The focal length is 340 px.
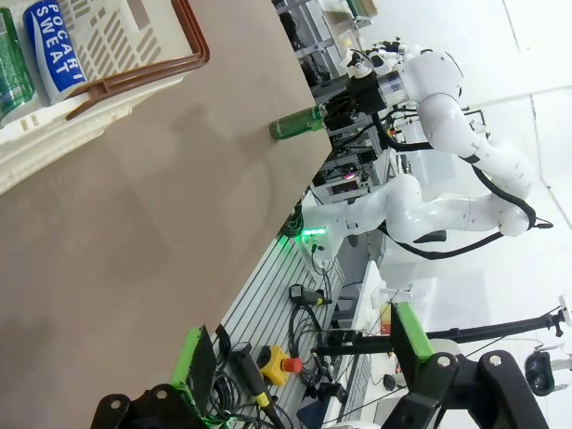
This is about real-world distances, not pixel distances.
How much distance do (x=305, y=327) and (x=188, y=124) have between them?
0.737 meters

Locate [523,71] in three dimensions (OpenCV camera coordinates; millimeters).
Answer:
(2845, -1733, 3083)

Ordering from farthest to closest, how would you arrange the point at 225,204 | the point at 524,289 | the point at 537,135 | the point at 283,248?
the point at 537,135 → the point at 524,289 → the point at 283,248 → the point at 225,204

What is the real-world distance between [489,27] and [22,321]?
177.46 inches

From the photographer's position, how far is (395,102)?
0.658 m

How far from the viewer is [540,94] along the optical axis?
10.188 ft

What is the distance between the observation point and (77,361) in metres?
0.304

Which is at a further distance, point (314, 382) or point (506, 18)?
point (506, 18)

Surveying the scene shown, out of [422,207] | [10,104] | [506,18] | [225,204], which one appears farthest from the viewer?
[506,18]

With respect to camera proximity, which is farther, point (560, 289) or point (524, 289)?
point (524, 289)

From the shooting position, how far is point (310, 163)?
37.50 inches

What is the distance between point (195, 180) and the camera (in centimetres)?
54.0

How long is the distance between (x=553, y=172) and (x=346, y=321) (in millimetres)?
4140

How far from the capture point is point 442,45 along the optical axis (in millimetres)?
3428

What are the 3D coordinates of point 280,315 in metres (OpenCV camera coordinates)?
(-0.015, 0.286, 0.928)

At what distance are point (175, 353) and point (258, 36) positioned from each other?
784 millimetres

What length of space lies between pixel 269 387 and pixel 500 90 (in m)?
4.185

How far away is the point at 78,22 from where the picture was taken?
0.303 metres

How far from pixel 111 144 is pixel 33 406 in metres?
0.339

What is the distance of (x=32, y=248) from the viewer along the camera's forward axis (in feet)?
0.949

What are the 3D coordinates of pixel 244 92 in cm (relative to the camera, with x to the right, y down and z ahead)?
(-9.3, -27.3, 71.7)

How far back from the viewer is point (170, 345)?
429 mm

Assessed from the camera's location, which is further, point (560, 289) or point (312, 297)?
point (560, 289)
